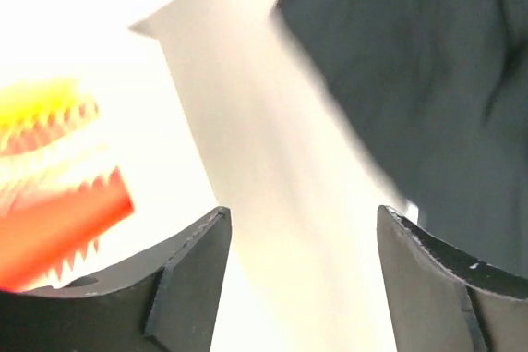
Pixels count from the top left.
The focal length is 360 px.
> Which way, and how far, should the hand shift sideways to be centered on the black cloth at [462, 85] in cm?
right 13.2 cm
